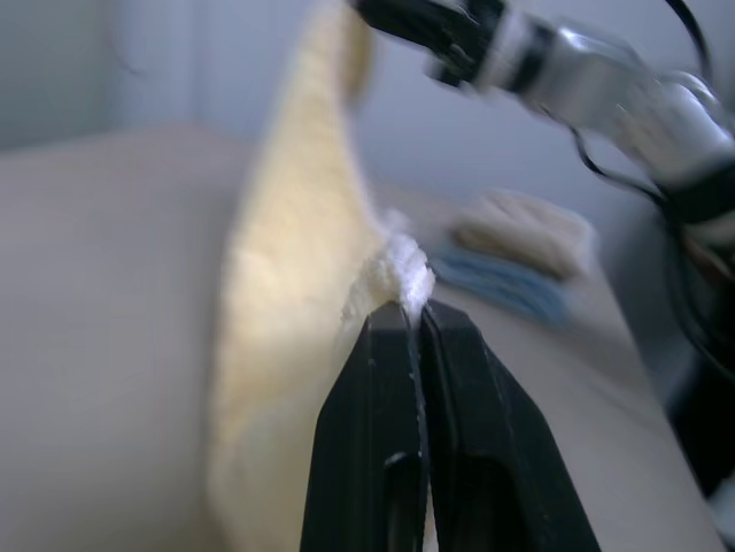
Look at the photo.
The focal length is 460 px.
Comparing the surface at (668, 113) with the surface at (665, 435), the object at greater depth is the surface at (665, 435).
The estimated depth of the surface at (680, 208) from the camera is 32.8 centimetres.
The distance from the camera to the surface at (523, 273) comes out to 49.5 centimetres.
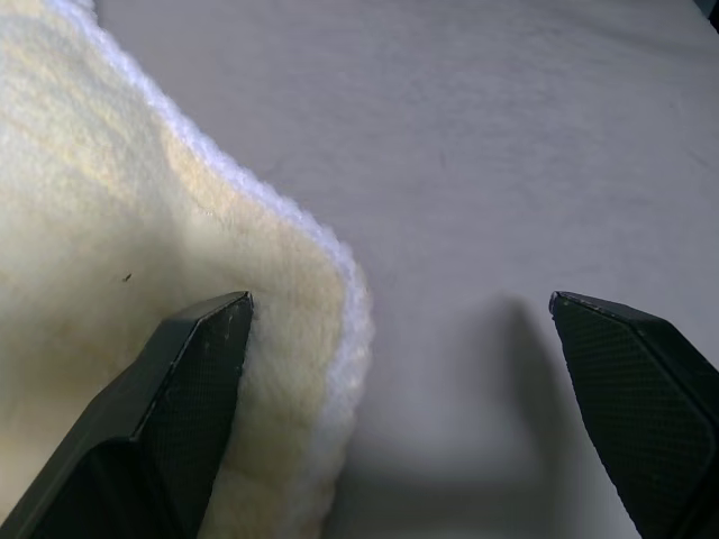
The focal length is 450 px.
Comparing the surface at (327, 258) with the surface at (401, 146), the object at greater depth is the surface at (401, 146).
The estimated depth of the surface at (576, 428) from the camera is 9.9 centimetres.
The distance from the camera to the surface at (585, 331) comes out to 8.8 centimetres.
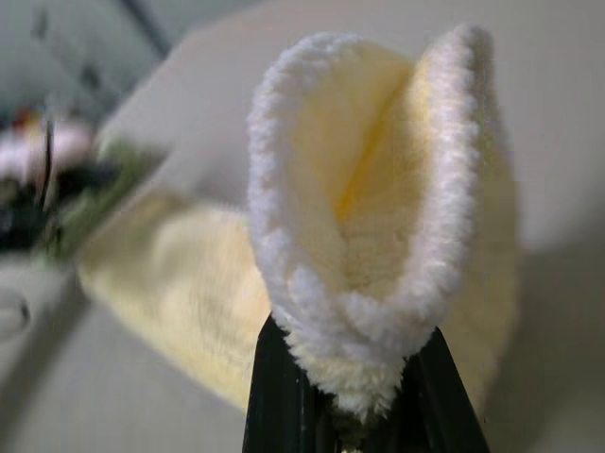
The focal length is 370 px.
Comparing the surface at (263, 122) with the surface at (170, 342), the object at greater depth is the surface at (170, 342).
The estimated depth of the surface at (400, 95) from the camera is 9.0 centimetres.
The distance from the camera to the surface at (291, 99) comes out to 6.8 centimetres.
